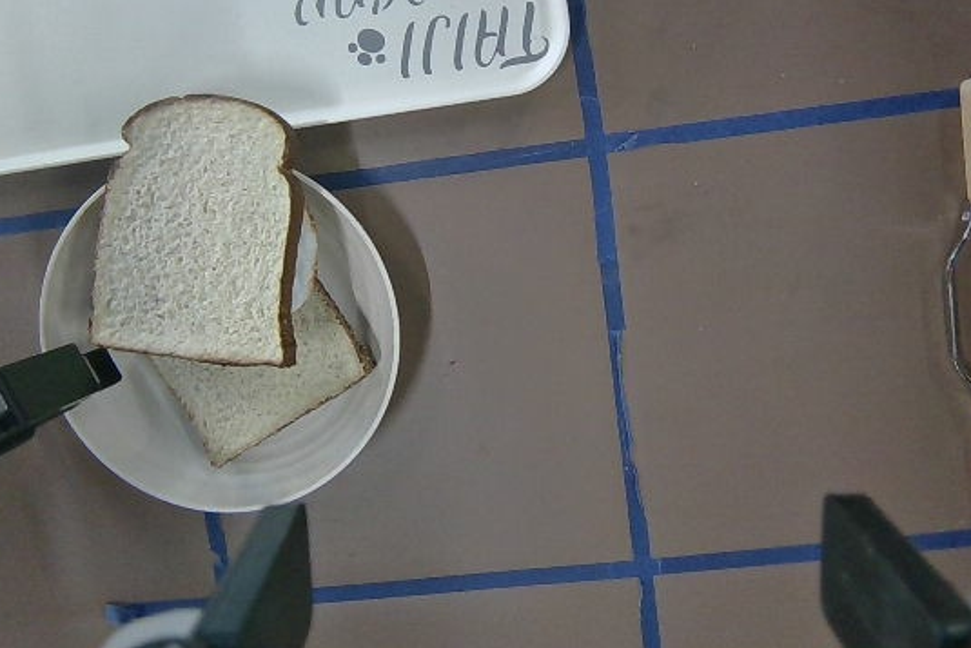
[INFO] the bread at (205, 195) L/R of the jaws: left
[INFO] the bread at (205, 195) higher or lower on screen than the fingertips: higher
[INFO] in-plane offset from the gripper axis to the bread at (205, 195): left by 16.0 centimeters, up by 3.7 centimeters
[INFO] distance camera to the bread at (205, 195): 42.8 centimeters
